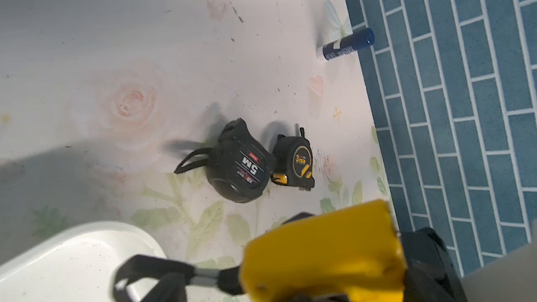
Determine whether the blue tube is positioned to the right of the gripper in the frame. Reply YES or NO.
YES.
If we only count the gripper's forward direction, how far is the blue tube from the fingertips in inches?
Around 15.8 inches.
